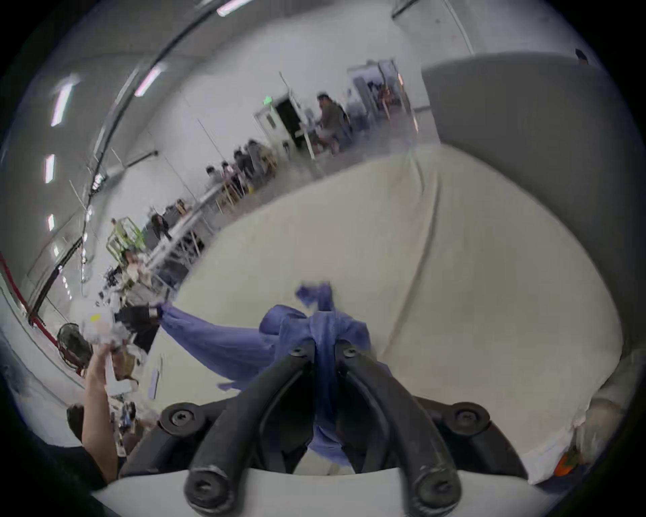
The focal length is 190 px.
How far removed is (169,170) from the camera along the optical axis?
20.597 ft

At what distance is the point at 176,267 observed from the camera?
2146mm

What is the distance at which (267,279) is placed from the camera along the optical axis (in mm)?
717

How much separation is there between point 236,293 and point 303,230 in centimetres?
40.7

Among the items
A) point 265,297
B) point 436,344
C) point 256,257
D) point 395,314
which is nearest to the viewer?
point 436,344

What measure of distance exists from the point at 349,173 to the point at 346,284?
2.873 feet

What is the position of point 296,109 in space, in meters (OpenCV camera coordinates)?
(-0.897, -5.069, 5.206)

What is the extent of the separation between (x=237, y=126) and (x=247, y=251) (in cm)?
710.8

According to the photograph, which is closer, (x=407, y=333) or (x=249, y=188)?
(x=407, y=333)

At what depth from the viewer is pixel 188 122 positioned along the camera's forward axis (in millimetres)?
5005

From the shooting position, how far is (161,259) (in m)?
1.066

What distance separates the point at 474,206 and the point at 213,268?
1.313 m

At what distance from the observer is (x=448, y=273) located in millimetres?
403

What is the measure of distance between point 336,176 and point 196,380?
131.9cm

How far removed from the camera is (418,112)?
4643mm

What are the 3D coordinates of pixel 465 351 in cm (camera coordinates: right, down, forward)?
(27.4, 17.9, 27.3)

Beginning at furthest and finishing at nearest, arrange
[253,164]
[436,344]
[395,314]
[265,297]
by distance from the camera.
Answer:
[253,164], [265,297], [395,314], [436,344]

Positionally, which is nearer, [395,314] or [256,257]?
[395,314]

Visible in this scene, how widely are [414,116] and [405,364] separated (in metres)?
6.758

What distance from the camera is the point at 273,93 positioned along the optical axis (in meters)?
4.735

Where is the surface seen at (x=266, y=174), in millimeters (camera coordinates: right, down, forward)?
(-1461, -2195, 4528)

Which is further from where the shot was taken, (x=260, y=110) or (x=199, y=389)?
(x=260, y=110)

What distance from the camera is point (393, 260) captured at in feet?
1.687
